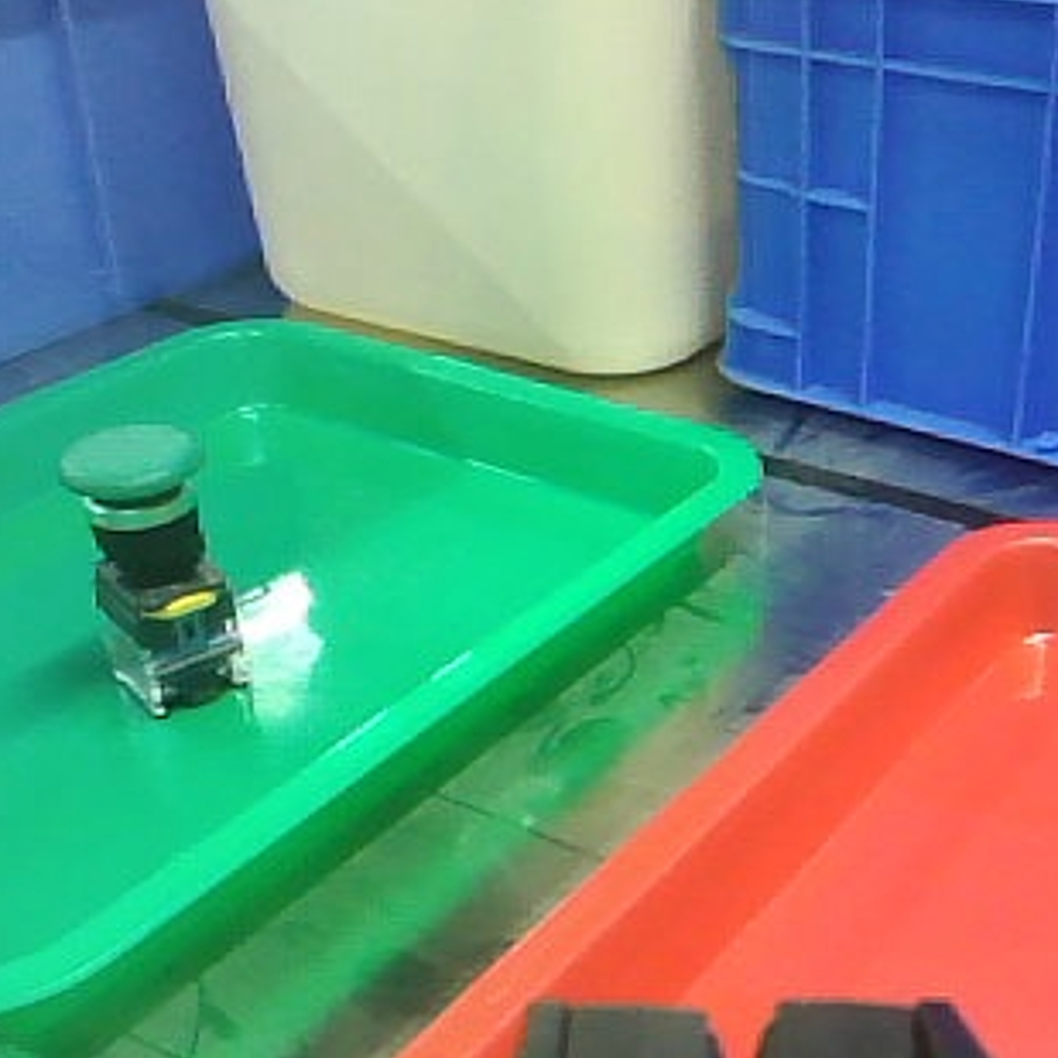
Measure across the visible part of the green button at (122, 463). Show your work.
Actual size ≈ 3.6 cm
Edge pixels: (63, 463), (200, 463)
Size in pixels = 200 - 63 = 137 px
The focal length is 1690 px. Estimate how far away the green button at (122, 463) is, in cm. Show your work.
Depth = focal length * actual size / size in pixels = 1690 * 3.6 / 137 = 44.4 cm
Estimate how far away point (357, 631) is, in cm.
53.0
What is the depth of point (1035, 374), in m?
0.61
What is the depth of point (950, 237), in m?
0.60
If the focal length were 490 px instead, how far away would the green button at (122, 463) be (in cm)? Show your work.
Depth = focal length * actual size / size in pixels = 490 * 3.6 / 137 = 12.9 cm
